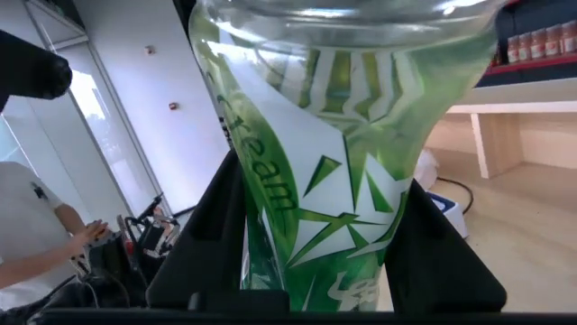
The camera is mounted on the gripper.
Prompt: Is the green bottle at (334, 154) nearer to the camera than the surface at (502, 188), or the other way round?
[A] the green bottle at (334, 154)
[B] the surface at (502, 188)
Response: A

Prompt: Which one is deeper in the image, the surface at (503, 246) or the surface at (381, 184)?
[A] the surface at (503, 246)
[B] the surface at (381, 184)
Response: A

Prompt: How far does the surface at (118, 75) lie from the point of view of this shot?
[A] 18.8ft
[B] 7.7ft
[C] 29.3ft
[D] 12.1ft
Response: D

